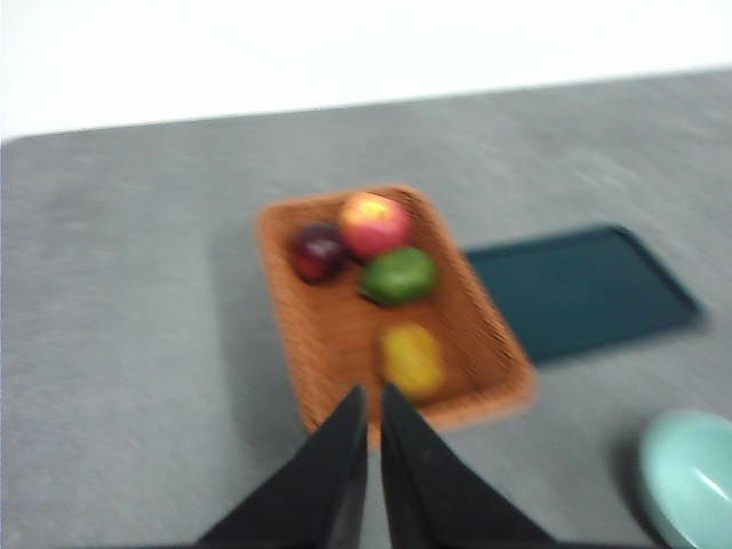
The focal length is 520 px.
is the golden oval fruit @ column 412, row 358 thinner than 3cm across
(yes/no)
No.
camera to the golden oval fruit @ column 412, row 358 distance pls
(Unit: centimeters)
Around 44.9cm.
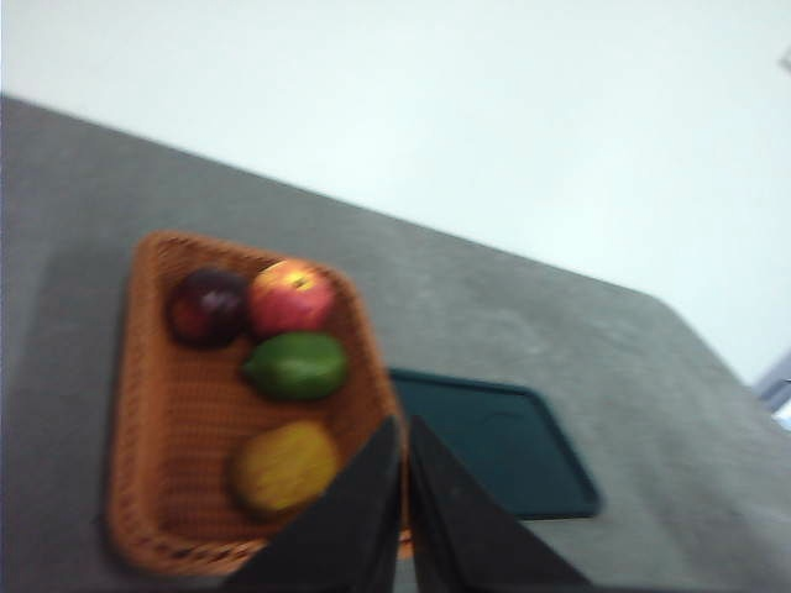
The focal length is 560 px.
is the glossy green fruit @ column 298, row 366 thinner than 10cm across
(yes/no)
Yes.
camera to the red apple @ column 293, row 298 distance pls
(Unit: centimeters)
Around 46.5cm.
